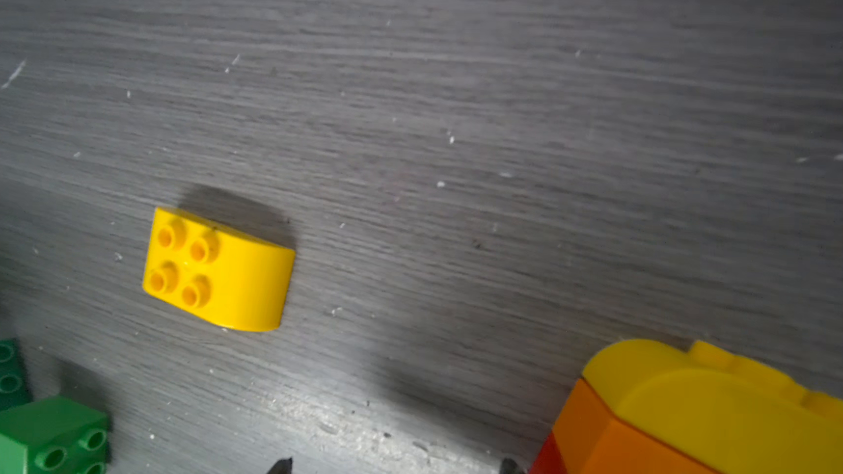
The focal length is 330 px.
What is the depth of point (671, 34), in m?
0.095
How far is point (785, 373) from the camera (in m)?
0.091
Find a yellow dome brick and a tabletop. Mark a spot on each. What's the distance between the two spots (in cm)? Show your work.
Yellow dome brick: at (216, 270), depth ≈ 12.0 cm
Tabletop: at (507, 118), depth ≈ 10.8 cm
Offset in the image plane ≈ 11.2 cm
Depth offset = 12.0 − 10.8 = 1.2 cm
Total distance = √(offset in the image plane² + depth offset²) = √(11.2² + 1.2²) = 11.3 cm
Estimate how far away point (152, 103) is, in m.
0.150
